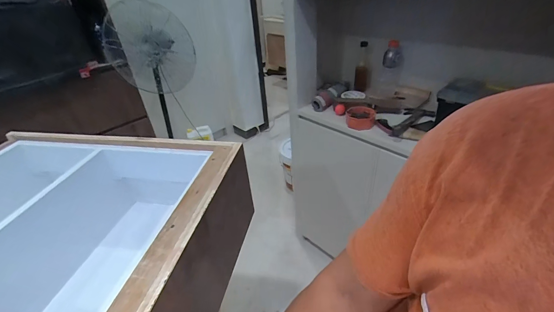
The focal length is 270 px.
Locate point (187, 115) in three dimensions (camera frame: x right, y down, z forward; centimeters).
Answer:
(-75.3, -34.2, 231.0)

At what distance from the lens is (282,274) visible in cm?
149.3

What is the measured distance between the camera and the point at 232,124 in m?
2.684

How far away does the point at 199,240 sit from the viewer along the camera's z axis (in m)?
0.479

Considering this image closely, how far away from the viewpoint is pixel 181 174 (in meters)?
0.742

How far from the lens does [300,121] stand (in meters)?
1.204

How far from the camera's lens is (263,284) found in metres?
1.455

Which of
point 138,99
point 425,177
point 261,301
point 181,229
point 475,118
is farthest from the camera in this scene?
point 138,99

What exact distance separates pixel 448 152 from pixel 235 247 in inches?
20.18

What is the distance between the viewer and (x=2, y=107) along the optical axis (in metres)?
1.596

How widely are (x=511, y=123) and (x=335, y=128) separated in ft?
2.770

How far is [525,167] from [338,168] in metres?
0.747

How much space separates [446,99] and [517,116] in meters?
0.817

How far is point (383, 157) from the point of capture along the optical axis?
0.902m

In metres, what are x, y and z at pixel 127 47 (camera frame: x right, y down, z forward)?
(-1.092, -0.790, 2.006)

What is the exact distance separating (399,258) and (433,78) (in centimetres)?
131.3

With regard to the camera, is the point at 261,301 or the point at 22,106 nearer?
the point at 261,301

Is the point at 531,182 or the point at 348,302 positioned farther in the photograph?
the point at 348,302

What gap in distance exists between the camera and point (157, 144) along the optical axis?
0.717 metres

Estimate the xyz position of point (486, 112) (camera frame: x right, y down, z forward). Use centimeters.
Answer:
(17.3, -3.6, 22.7)

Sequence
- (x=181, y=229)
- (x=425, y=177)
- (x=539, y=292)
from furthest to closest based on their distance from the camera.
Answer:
1. (x=181, y=229)
2. (x=425, y=177)
3. (x=539, y=292)

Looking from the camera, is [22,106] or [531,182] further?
[22,106]

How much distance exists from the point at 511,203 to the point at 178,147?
0.668 m
